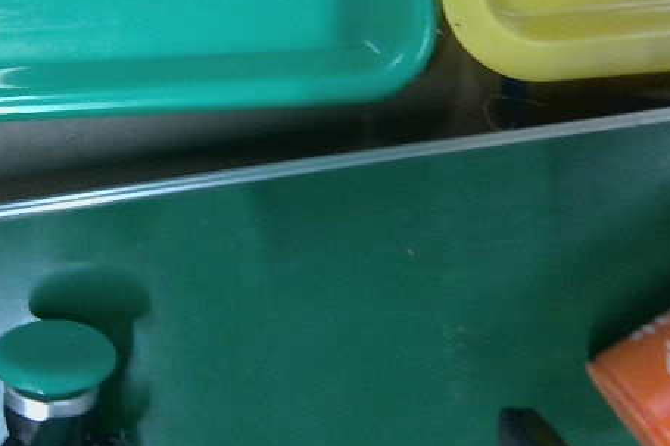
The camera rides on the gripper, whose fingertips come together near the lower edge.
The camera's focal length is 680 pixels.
lateral offset of the green button from the gripper fingers? No need to be exact. -> 7 centimetres left
i need the depth for the green button
No need to be exact. -> about 21 centimetres
